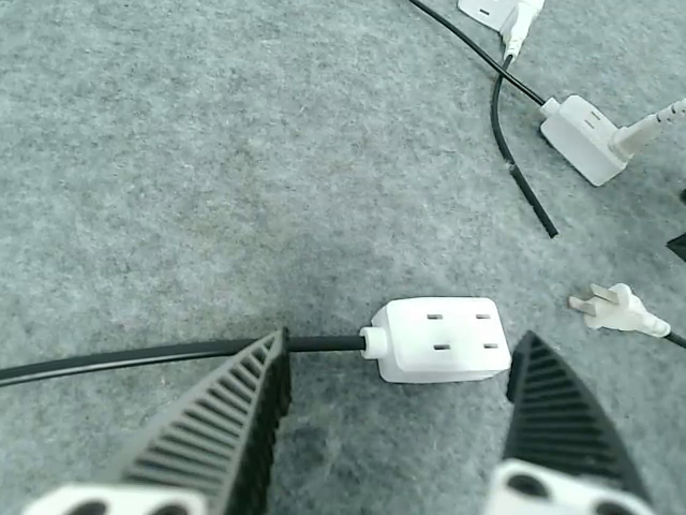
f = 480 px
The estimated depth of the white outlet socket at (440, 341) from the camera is 7.0 inches.
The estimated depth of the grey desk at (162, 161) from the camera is 7.8 inches.
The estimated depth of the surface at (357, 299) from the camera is 7.8 inches.
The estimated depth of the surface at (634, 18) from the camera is 15.8 inches.
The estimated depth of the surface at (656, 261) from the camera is 10.4 inches.
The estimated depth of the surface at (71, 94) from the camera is 7.9 inches.
